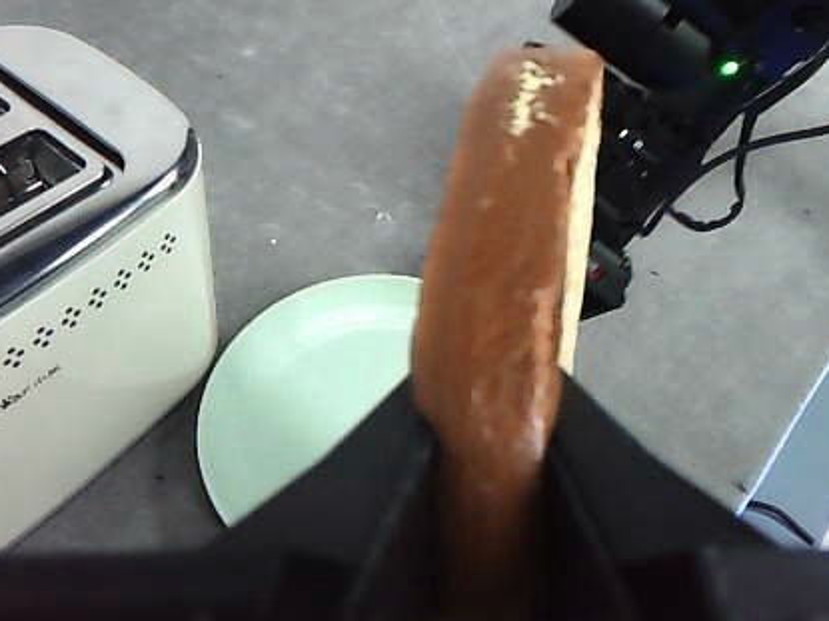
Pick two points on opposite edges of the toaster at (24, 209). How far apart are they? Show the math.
Physical size ≈ 24.8 cm
Opposite edges: (24, 26), (24, 530)
Size in the image = 530 - 26 = 504 px
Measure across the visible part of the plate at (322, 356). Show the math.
Physical size ≈ 16.6 cm
Opposite edges: (202, 474), (400, 276)
Size in the image = sqrt((400 - 202)^2 + (474 - 276)^2) = 280 px
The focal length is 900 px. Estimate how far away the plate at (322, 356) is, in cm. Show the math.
Depth = focal length * physical size / size in the image = 900 * 16.6 / 280 = 53.4 cm
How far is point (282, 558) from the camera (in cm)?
5.8
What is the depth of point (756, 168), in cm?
75.1
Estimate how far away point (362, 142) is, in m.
0.705
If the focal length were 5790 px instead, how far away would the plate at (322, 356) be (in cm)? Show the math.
Depth = focal length * physical size / size in the image = 5790 * 16.6 / 280 = 343.3 cm
